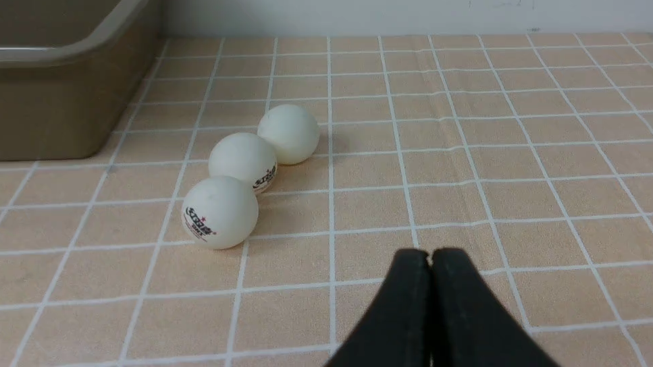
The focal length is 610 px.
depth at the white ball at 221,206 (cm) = 33
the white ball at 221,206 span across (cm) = 4
